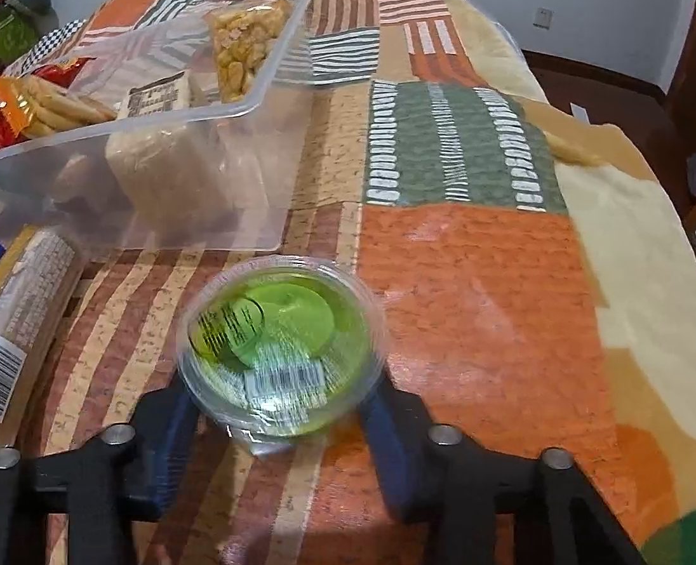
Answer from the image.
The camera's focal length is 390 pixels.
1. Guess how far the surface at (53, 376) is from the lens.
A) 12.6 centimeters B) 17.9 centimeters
A
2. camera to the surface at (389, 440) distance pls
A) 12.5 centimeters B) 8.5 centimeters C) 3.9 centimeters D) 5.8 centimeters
B
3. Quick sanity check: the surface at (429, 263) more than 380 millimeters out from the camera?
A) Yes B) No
B
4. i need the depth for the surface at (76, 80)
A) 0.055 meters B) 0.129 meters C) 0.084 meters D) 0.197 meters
D
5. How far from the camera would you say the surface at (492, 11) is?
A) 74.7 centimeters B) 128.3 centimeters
B
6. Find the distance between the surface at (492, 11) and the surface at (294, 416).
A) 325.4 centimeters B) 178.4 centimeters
B
